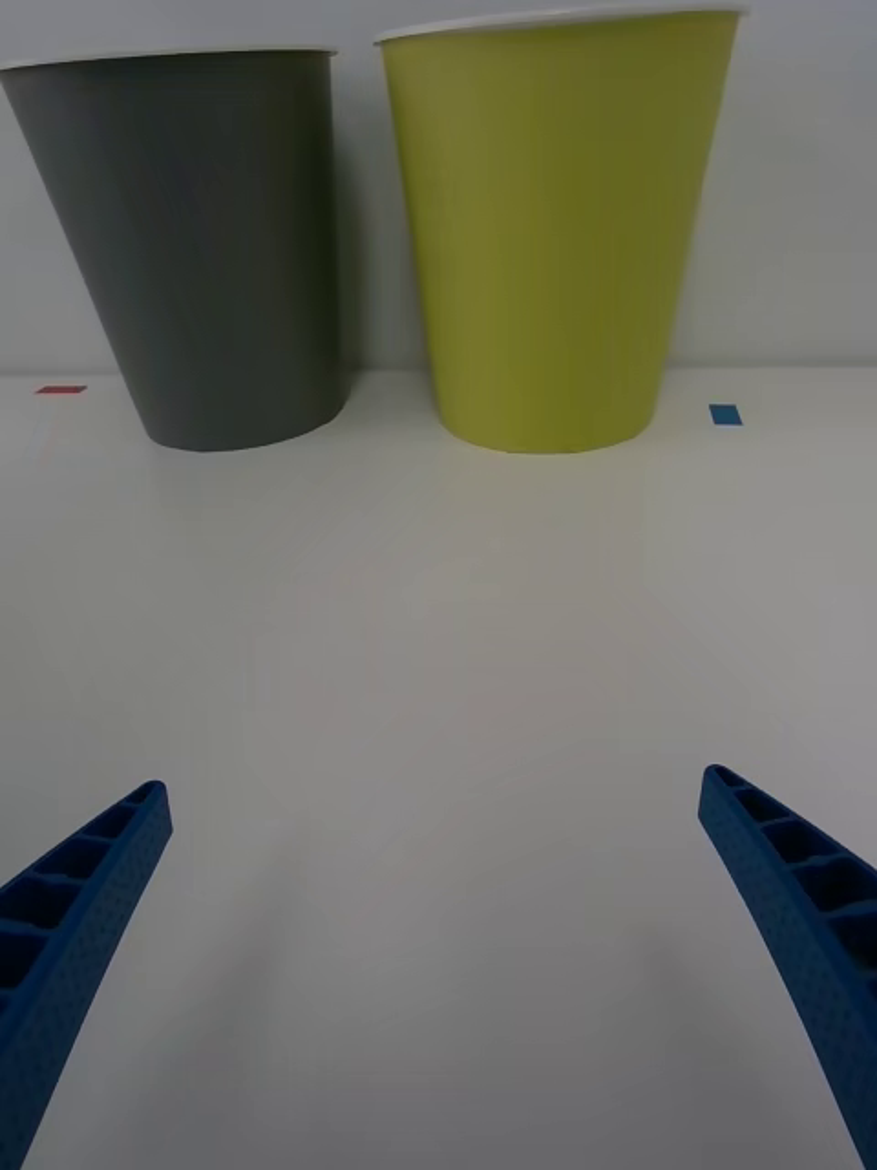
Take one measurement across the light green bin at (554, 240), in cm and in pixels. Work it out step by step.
Physical size ≈ 22.9 cm
Edges: (559, 15), (577, 451)
Size in pixels = √((577 − 559)² + (451 − 15)²) = 436 px
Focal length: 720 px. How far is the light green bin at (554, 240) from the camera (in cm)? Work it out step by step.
Distance from the camera = focal length × physical size / size in pixels = 720 × 22.9 / 436 = 37.8 cm
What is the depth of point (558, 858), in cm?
22.8
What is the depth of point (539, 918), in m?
0.211
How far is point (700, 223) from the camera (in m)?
0.536
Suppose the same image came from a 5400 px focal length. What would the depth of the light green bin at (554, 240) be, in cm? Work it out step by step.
Distance from the camera = focal length × physical size / size in pixels = 5400 × 22.9 / 436 = 283.6 cm
